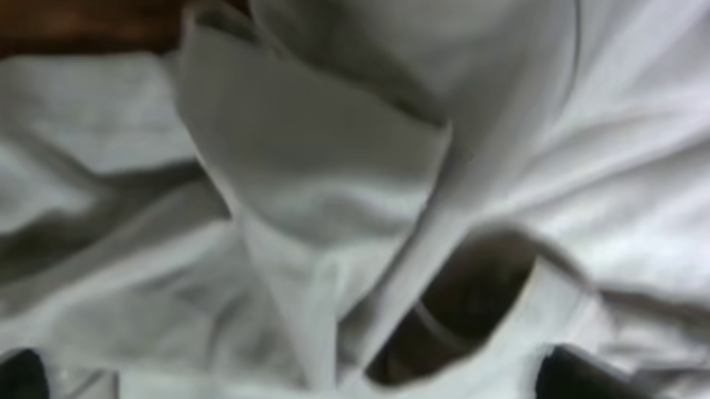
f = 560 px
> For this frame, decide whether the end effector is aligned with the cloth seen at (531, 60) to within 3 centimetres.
no
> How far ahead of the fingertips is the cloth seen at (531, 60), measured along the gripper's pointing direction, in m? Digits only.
0.052
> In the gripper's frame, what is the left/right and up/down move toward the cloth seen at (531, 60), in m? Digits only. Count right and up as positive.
[0.054, 0.041]
